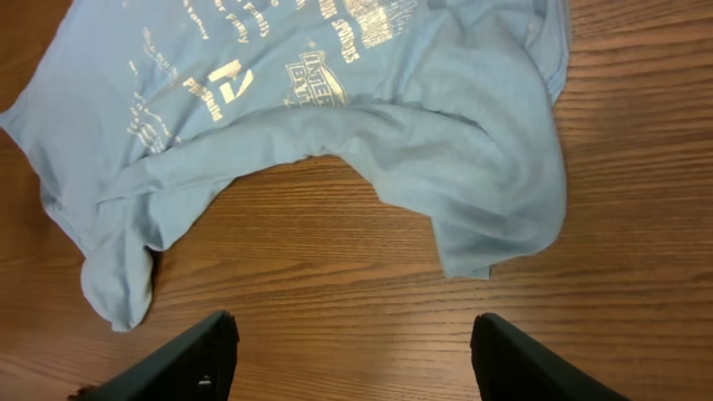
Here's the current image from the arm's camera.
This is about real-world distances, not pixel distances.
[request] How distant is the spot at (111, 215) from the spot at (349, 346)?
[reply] 33.5 centimetres
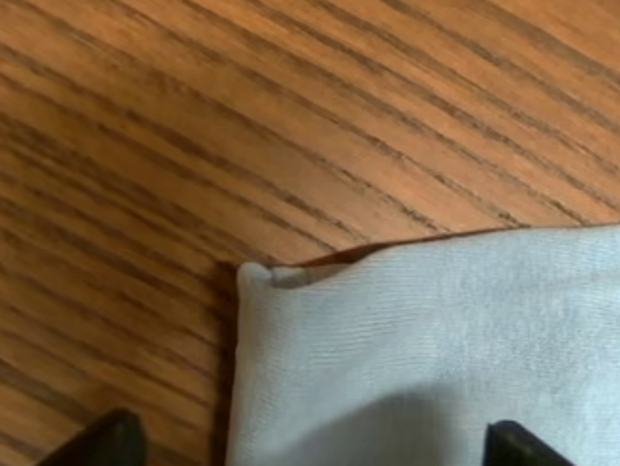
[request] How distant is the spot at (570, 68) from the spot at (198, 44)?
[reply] 7.3 centimetres
